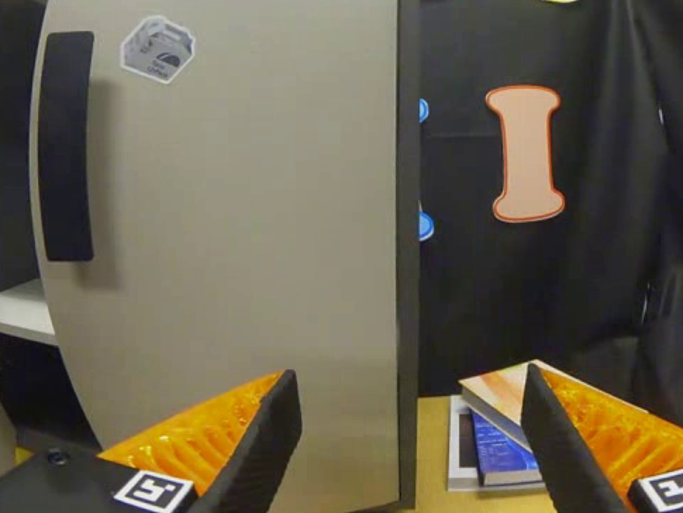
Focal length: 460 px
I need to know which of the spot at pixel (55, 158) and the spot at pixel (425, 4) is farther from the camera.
the spot at pixel (425, 4)
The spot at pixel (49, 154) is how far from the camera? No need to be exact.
22 centimeters
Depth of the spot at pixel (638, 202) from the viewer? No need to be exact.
80 centimeters
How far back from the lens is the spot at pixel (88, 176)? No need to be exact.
25 centimeters
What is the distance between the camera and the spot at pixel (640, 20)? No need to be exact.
72 centimeters
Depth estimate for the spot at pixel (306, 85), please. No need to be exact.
27 centimeters
